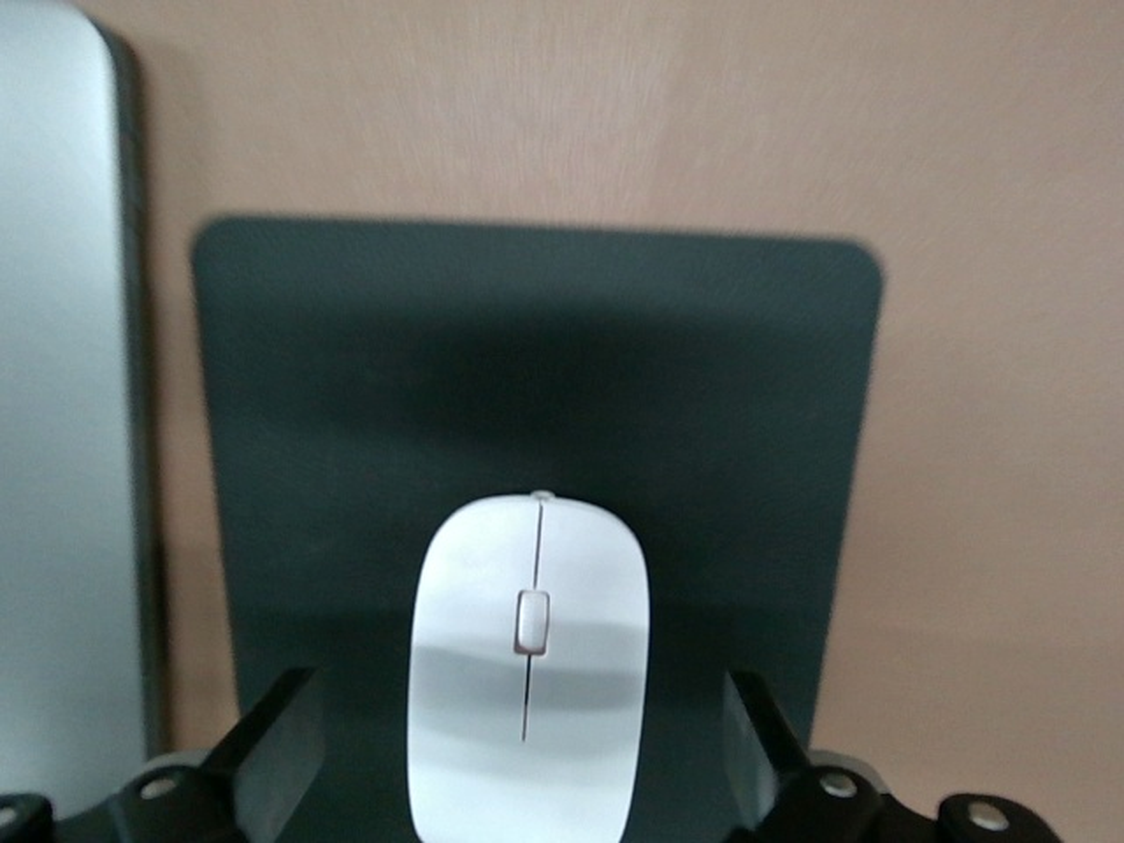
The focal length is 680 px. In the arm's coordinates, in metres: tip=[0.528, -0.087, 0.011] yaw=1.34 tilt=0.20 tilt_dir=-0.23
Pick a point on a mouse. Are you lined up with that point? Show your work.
Mouse: at (529, 636)
Going straight down, the gripper lands at: (525, 680)
Offset right in the picture ≈ 0.001 m
Offset up in the picture ≈ 0.010 m
Picture right, in the arm's axes = (cos(yaw), sin(yaw)) = (cos(1.34), sin(1.34)) = (0.229, 0.973)
Picture up, in the arm's axes = (-sin(yaw), cos(yaw)) = (-0.973, 0.229)
Move = offset right × picture right + offset up × picture up = 0.001 × (0.229, 0.973) + 0.010 × (-0.973, 0.229) = (-0.010, 0.003) m
Target = tip + move = (0.528, -0.087) + (-0.010, 0.003) = (0.518, -0.084) m
Distance to move = √((-0.010)² + 0.003²) = 0.010 m
Lined up (within 0.02 m)? 0.010 < 0.02, so yes
